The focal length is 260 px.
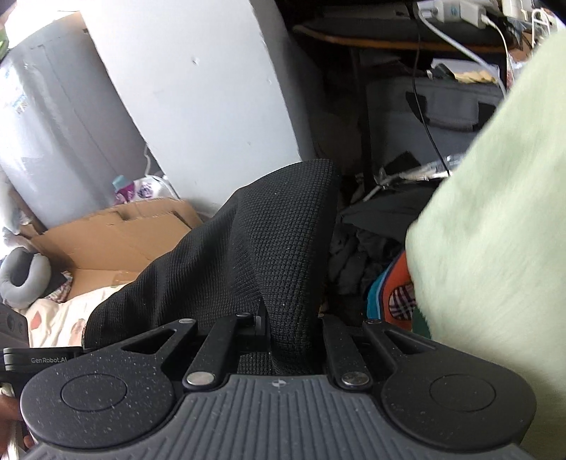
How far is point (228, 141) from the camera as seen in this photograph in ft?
1.178

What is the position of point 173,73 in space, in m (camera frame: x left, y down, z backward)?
(0.144, -0.226, -0.281)

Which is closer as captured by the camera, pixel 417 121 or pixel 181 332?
pixel 181 332

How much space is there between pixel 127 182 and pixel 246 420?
0.726 metres

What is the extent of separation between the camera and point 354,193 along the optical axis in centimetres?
61.5

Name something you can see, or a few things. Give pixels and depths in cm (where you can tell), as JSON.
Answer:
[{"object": "pale green blanket", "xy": [495, 230]}, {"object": "grey bag", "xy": [435, 117], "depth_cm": 39.8}]

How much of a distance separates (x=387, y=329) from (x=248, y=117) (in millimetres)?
329

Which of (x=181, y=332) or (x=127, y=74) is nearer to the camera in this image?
(x=181, y=332)

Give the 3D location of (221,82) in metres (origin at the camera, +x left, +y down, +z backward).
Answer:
(0.077, -0.207, -0.291)

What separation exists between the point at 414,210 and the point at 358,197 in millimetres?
284

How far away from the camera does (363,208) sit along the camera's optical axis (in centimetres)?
37.2

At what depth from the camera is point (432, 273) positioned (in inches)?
4.81

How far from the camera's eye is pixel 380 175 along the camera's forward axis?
19.94 inches

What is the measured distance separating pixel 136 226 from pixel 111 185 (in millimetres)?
277

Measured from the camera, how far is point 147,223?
0.448 metres

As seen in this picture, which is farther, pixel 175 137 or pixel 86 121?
pixel 86 121

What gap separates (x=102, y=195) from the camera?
605mm

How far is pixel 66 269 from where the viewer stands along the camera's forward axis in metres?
0.805
